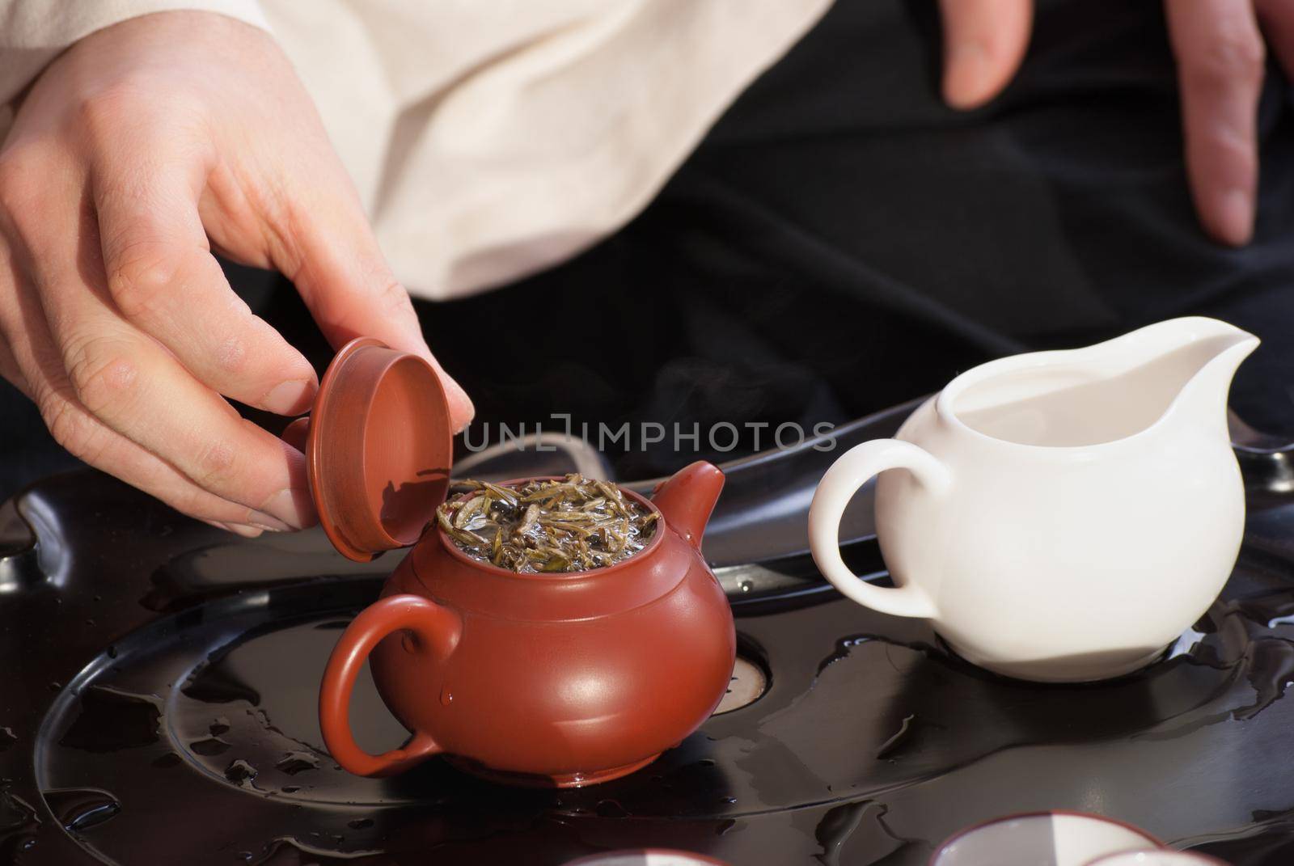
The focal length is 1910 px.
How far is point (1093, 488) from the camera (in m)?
0.46
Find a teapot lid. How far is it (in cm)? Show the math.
Position in the image: (378, 448)
Endpoints: (373, 557), (381, 342)
Apparent size = √((381 - 373)² + (557 - 342)²) = 215 px
Real size ≈ 5.3 cm
Distance = focal length · real size / apparent size = 1910 · 5.3 / 215 = 47.1 cm
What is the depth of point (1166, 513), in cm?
46.6
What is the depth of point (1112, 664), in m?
0.48
